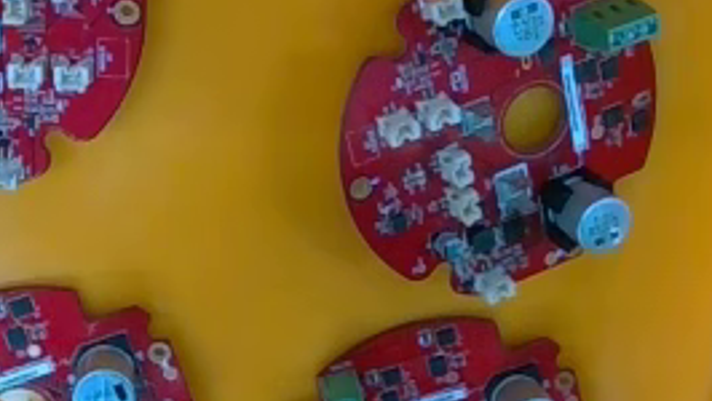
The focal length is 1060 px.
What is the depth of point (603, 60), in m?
0.27
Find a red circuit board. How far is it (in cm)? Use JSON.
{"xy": [608, 116], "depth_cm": 27.7}
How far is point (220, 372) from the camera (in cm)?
29.7
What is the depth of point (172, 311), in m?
0.29
